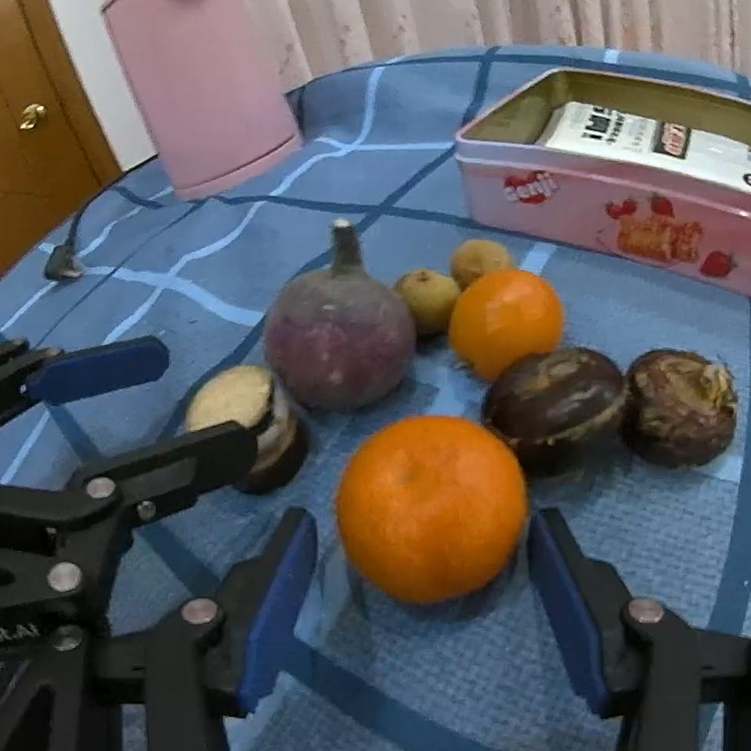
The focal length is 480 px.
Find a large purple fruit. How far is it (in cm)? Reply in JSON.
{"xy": [339, 342], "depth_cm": 13.9}
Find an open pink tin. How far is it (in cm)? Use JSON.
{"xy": [657, 210], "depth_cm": 17.1}
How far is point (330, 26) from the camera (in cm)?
81.8
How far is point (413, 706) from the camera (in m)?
0.10
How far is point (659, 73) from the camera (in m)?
0.26
